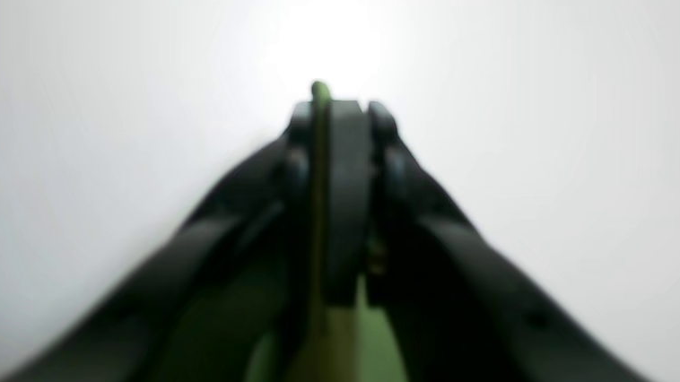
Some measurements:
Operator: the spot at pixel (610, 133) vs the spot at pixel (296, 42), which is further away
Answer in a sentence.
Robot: The spot at pixel (610, 133) sits farther back.
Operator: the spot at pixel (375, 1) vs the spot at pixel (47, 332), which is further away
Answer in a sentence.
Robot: The spot at pixel (375, 1) sits farther back.
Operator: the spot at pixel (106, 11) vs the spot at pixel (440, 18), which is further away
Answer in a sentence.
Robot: The spot at pixel (440, 18) sits farther back.
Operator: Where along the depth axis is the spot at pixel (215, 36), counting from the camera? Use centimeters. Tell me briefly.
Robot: Somewhere near 15.1cm.
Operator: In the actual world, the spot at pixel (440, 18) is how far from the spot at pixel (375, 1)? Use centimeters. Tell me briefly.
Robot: About 2.5cm apart.
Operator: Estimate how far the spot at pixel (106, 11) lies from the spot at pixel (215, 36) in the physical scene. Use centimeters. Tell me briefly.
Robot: About 3.3cm apart.
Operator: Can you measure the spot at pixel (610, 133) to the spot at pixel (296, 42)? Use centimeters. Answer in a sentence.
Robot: The distance is about 12.5cm.
